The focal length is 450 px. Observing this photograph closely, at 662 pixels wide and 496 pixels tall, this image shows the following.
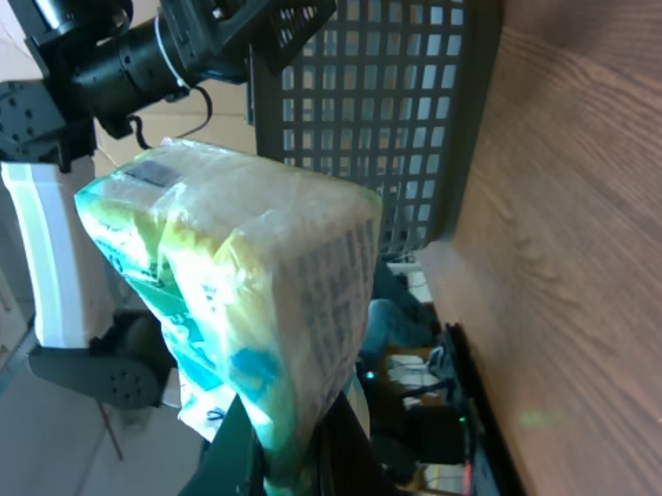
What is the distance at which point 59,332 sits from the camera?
409 millimetres

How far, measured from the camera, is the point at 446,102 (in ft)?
1.796

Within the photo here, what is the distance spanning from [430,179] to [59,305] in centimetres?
45.8

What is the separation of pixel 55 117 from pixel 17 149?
4.4 cm

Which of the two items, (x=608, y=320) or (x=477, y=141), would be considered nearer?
(x=608, y=320)

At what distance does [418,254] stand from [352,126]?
30.7 cm

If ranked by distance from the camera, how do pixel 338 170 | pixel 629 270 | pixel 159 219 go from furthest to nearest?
pixel 338 170 → pixel 629 270 → pixel 159 219

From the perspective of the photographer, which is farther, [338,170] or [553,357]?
[338,170]

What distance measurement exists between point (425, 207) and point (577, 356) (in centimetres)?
31.7

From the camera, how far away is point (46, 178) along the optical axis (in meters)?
0.352

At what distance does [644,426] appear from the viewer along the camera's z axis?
279 millimetres

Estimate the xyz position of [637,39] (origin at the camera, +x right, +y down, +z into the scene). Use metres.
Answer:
(0.193, -0.132, 0.291)

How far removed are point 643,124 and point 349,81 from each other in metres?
0.312

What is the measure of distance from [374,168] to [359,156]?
28 millimetres

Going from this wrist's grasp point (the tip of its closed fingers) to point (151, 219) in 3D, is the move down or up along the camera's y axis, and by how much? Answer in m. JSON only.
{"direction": "up", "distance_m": 0.039}

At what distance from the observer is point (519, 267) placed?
434 mm

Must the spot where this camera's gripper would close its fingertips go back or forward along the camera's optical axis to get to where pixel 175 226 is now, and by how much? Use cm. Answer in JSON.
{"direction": "back", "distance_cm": 2.6}

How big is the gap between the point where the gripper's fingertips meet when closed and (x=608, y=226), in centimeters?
29.7

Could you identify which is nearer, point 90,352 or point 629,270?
point 629,270

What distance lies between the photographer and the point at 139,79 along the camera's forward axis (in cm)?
33.2

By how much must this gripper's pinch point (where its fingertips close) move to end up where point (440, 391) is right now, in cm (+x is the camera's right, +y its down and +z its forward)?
(14.4, 14.8, 48.1)

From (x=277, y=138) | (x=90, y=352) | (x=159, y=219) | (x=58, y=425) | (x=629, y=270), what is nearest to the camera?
(x=159, y=219)

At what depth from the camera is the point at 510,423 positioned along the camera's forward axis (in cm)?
44.1

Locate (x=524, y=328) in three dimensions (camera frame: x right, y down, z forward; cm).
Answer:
(17.7, 7.4, 41.9)

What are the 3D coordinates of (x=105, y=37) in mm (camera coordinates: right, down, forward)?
(-179, -167, 342)

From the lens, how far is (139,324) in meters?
0.455

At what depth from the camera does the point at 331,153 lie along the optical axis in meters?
0.558
